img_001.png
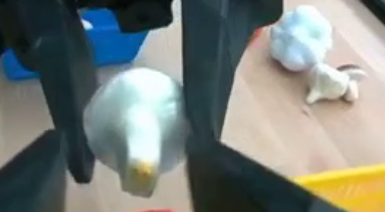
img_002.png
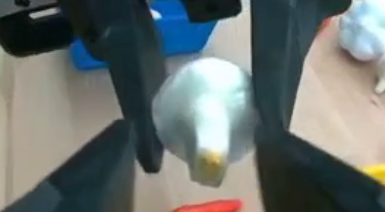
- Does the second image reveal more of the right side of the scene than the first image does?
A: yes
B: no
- B
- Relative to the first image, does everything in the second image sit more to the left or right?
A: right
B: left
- A
